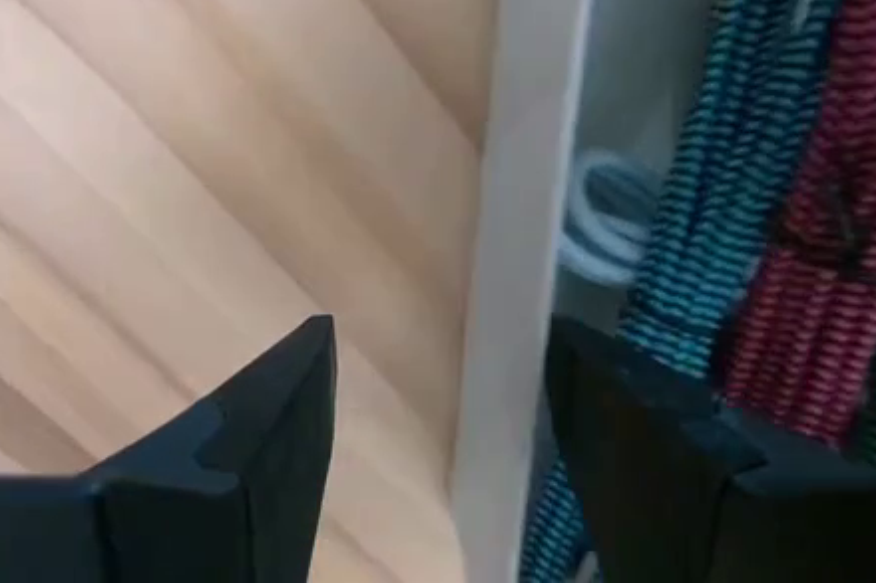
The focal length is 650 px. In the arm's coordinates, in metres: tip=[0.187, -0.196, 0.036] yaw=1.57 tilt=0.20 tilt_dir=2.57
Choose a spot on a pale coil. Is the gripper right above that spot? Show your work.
Pale coil: at (612, 209)
Going straight down, the gripper lands at: (408, 269)
Gap right in the picture ≈ 0.045 m
Gap up in the picture ≈ 0.015 m
Picture right, in the arm's axes = (cos(yaw), sin(yaw)) = (cos(1.57), sin(1.57)) = (0.001, 1.000)
Picture up, in the arm's axes = (-sin(yaw), cos(yaw)) = (-1.000, 0.001)
Move = gap right * picture right + gap up * picture up = 0.045 * (0.001, 1.000) + 0.015 * (-1.000, 0.001) = (-0.015, 0.045) m
New position = tip + move = (0.187, -0.196) + (-0.015, 0.045) = (0.172, -0.151) m
Distance to move = sqrt((-0.015)^2 + 0.045^2) = 0.047 m
Lined up (within 0.02 m)? 0.047 >= 0.02, so no
